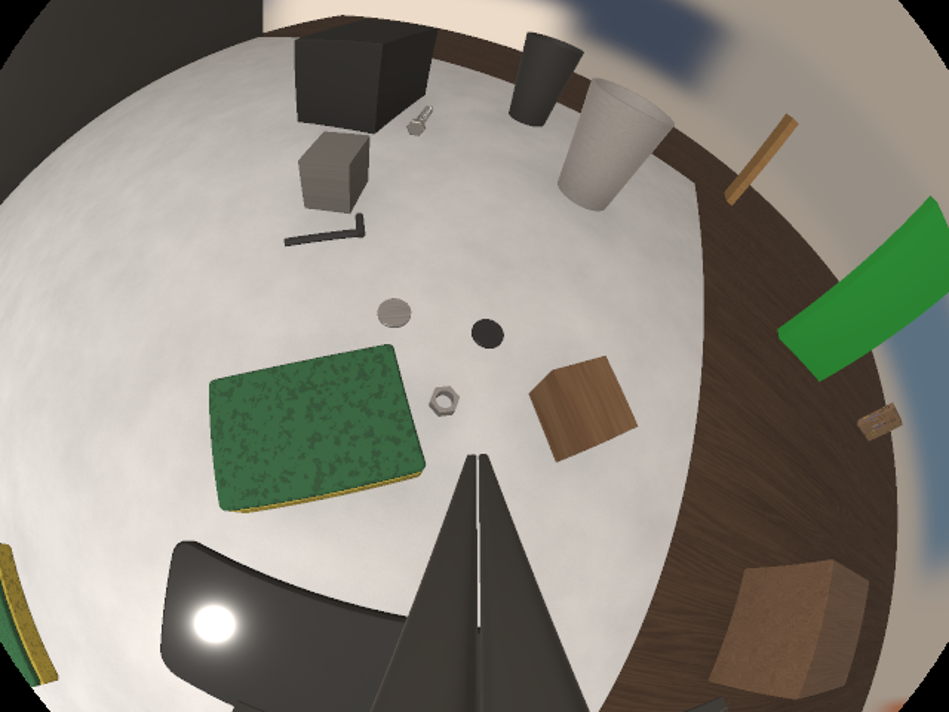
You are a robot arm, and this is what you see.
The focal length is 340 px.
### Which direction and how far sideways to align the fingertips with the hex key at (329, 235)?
0.093 metres to the left

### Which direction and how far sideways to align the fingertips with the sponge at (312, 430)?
0.066 metres to the left

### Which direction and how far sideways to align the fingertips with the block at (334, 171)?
0.089 metres to the left

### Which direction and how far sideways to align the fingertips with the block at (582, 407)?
0.047 metres to the right

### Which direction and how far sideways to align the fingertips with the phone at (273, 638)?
0.086 metres to the left

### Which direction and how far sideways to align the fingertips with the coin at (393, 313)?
0.046 metres to the left

